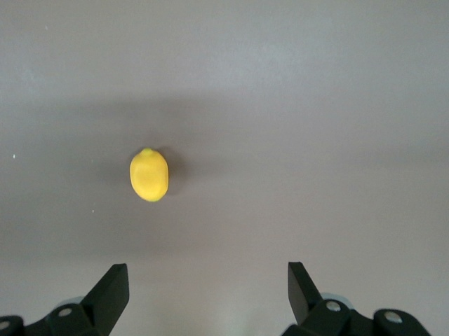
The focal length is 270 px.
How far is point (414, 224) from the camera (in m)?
0.538
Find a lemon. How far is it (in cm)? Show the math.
Pixel: (149, 168)
Opposite edges: (149, 148), (149, 201)
Size in the image = 201 - 148 = 53 px
Physical size: about 8.6 cm
Depth = focal length * physical size / size in the image = 270 * 8.6 / 53 = 43.8 cm
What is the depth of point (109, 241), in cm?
52.2
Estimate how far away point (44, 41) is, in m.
0.413
